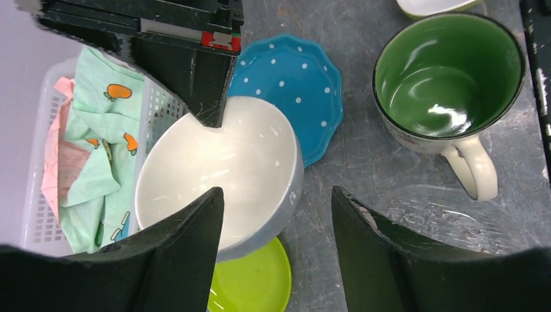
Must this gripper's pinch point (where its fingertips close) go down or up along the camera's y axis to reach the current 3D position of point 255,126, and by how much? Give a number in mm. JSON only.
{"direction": "up", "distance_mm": 42}

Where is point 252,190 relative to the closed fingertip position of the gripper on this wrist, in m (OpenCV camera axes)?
(-0.019, 0.007, 0.063)

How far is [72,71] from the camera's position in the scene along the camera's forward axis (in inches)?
17.75

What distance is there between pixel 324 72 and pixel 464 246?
250 millimetres

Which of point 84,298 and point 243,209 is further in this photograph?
point 243,209

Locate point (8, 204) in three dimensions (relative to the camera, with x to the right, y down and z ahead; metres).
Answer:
(-0.458, 0.080, 0.469)

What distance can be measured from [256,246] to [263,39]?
1.016ft

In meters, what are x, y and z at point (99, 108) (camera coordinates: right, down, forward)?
(-0.290, -0.077, 0.447)

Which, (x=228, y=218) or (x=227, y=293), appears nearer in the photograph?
(x=228, y=218)

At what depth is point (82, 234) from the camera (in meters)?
0.479

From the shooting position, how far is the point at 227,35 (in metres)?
0.142

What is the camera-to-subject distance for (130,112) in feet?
1.453

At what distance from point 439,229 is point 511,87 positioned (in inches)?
6.27

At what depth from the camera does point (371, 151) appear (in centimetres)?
33.4

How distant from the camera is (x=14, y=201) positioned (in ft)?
1.560

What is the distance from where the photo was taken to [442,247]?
7.2 centimetres

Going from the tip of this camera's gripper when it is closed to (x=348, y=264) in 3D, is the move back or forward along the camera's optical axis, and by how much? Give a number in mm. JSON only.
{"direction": "back", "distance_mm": 39}

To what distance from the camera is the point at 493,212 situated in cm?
27.8

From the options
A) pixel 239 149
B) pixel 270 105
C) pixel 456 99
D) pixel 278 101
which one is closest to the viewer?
pixel 270 105

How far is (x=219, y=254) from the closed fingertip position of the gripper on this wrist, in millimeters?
47

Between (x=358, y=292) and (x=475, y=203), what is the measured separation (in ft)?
0.839

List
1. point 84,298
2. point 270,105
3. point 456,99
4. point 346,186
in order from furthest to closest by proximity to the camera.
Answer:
point 346,186 > point 456,99 > point 270,105 > point 84,298

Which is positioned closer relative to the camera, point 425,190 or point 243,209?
point 243,209

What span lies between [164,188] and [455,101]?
0.295 meters

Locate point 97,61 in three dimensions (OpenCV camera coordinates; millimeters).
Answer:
(-264, -138, 402)

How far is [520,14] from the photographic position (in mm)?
285

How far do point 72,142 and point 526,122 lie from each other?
633 mm
